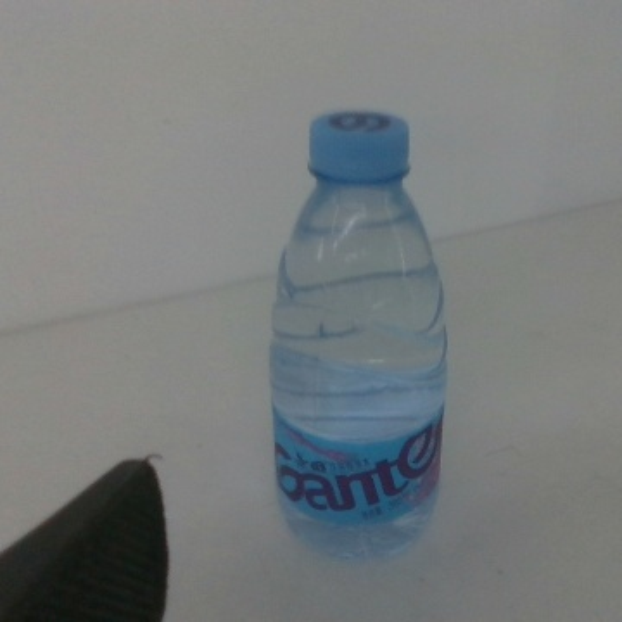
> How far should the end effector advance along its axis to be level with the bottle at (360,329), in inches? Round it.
5in.
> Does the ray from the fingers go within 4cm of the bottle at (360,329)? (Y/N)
Y.
